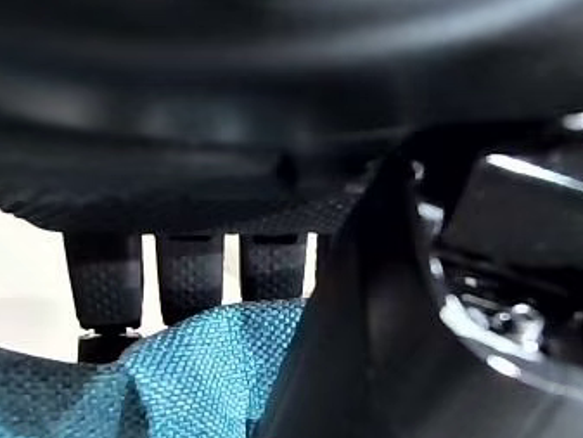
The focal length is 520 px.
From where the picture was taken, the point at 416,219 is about 2.4 inches away.
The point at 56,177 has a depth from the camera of 2.9 inches.
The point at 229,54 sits 2.5 inches from the camera.
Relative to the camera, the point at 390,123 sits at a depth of 2.5 inches.
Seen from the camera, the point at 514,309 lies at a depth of 2.7 inches.
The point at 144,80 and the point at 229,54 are 0.4 inches apart.
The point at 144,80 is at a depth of 2.6 inches.
